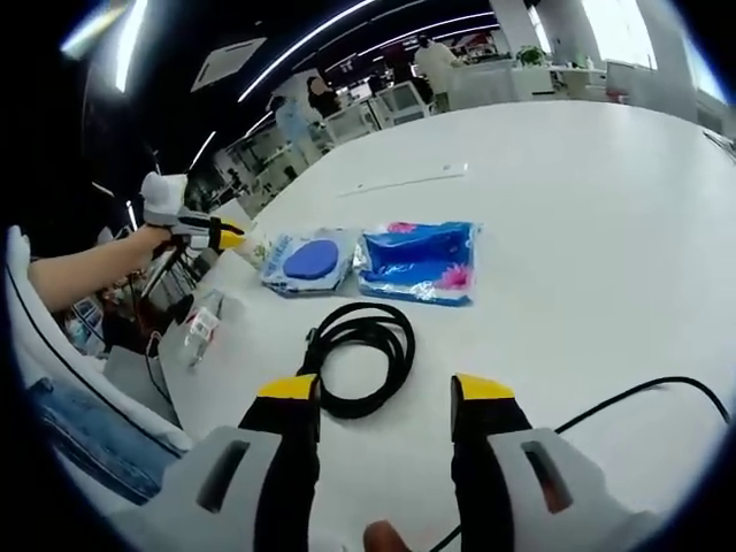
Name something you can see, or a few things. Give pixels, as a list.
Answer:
- black cable coil [362, 354]

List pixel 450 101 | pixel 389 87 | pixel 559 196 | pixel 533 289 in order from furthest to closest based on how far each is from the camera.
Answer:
pixel 389 87 > pixel 450 101 > pixel 559 196 > pixel 533 289

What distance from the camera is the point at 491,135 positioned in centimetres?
45.5

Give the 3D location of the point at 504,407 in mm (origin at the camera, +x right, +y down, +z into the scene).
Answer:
(46, 51, 70)

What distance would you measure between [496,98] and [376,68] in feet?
8.41

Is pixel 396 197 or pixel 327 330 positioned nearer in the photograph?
pixel 327 330

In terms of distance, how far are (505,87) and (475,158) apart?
1226 millimetres

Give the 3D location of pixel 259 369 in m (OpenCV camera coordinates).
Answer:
(-0.148, 0.124, 0.254)

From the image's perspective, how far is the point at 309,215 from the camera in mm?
527

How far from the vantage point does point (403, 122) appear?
2.34 metres

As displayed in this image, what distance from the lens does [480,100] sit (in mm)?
1170

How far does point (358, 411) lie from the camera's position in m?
0.17

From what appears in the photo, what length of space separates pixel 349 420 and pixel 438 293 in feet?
0.46

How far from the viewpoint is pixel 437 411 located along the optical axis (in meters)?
0.15

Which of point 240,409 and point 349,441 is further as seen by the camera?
point 240,409

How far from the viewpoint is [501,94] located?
1.06 meters

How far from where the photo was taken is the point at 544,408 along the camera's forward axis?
115 millimetres

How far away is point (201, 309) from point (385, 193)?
1.326 feet
